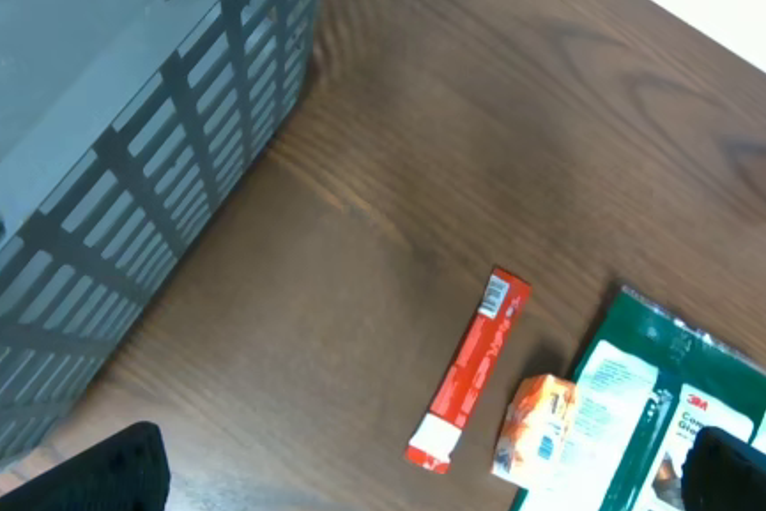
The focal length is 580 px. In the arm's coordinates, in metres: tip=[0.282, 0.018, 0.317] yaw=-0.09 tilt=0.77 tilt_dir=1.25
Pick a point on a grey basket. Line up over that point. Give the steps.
Grey basket: pixel (50, 227)
Going straight down, the gripper lands at: (328, 430)
Offset right in the image ~ -0.111 m
Offset up in the image ~ 0.070 m
Image right, in the arm's axes = (cos(yaw), sin(yaw)) = (cos(-0.09), sin(-0.09)) = (0.996, -0.090)
Image up, in the arm's axes = (-sin(yaw), cos(yaw)) = (0.090, 0.996)
Move = offset right * image right + offset up * image up = -0.111 * (0.996, -0.090) + 0.070 * (0.090, 0.996) = (-0.104, 0.080) m
Goal = tip + move = (0.282, 0.018) + (-0.104, 0.080) = (0.178, 0.098) m
Length of the move = sqrt((-0.104)**2 + 0.080**2) = 0.131 m
Lined up before the move (within 0.02 m)? 0.131 >= 0.02, so no
